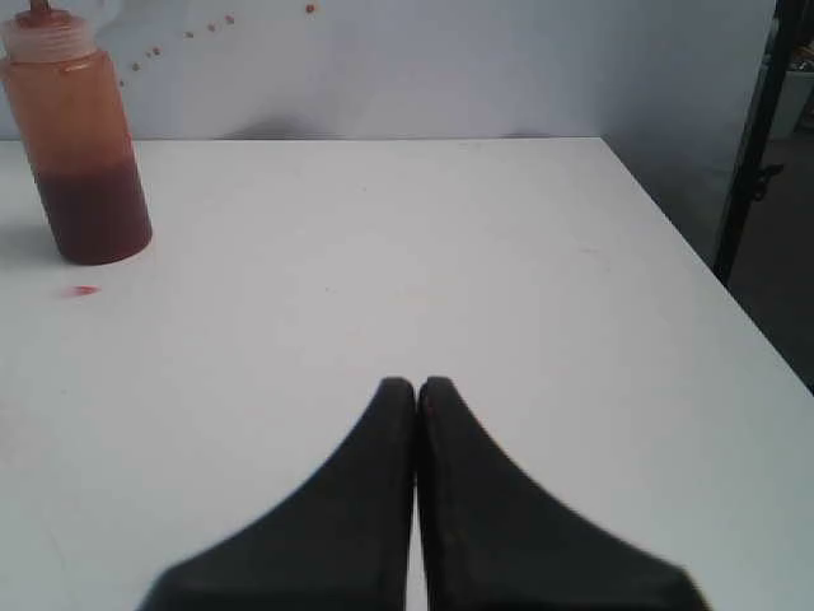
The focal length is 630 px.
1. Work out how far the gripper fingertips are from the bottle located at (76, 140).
My estimate: 368 mm.
